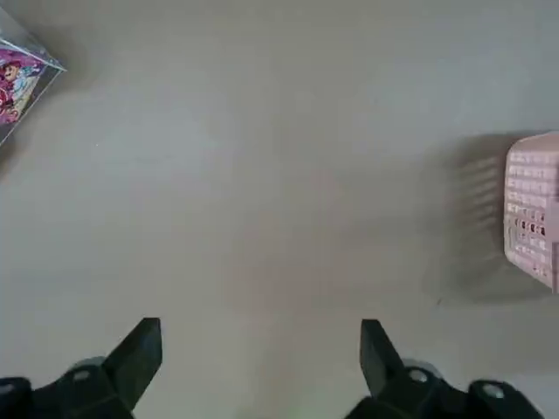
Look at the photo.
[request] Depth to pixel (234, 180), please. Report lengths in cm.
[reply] 62.1 cm or so.
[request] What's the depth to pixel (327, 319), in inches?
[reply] Its depth is about 26.1 in.
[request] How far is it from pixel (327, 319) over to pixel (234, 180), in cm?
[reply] Around 32.4 cm, point to point.
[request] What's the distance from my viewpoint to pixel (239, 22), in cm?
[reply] Maybe 57.3 cm.
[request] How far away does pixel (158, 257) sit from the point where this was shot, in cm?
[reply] I'd estimate 65.0 cm.
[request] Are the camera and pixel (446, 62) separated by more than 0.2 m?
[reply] yep
